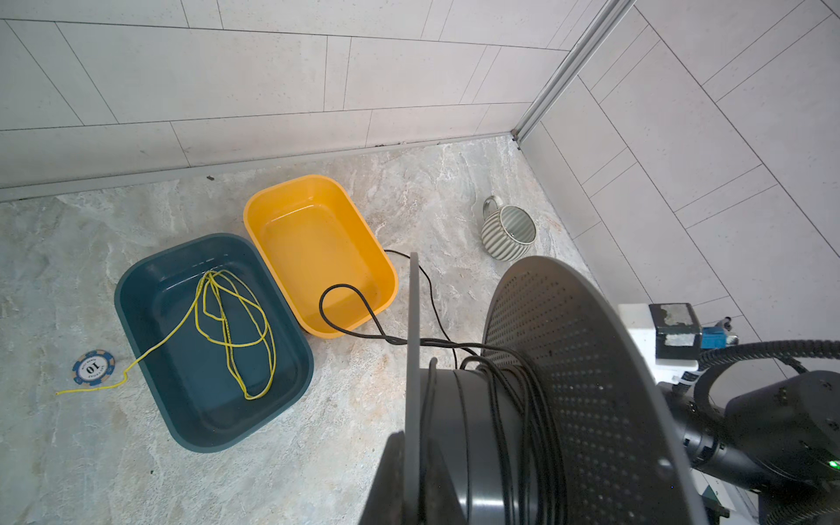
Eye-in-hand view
**Question:** To tow the dark teal rectangular plastic bin at (208, 414) closer to the centre of the photo, which side of it should the rope be tied to, right or left? Format: JSON
**Answer:** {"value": "right"}

**Question:** Which side of the dark teal rectangular plastic bin at (208, 414) do I nudge, left or right, so it ends up closer to the middle of the image? Format: JSON
**Answer:** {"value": "left"}

